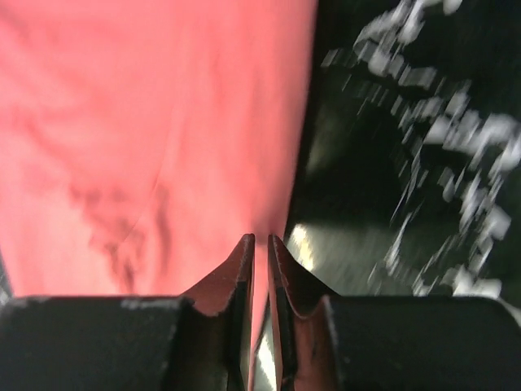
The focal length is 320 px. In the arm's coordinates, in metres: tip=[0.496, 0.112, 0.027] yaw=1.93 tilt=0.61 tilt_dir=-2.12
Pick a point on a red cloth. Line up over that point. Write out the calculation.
Red cloth: at (151, 114)
Going straight down, the gripper lands at: (267, 231)
Error right in the picture ≈ -0.062 m
Error up in the picture ≈ 0.053 m
Picture right, in the arm's axes = (cos(yaw), sin(yaw)) = (cos(1.93), sin(1.93)) = (-0.352, 0.936)
Picture up, in the arm's axes = (-sin(yaw), cos(yaw)) = (-0.936, -0.352)
Move = error right × picture right + error up × picture up = -0.062 × (-0.352, 0.936) + 0.053 × (-0.936, -0.352) = (-0.028, -0.077) m
New position = tip + move = (0.496, 0.112) + (-0.028, -0.077) = (0.468, 0.035) m
Distance to move = √((-0.028)² + (-0.077)²) = 0.082 m
Lined up to begin with (within 0.02 m)? 0.082 ≥ 0.02, so no
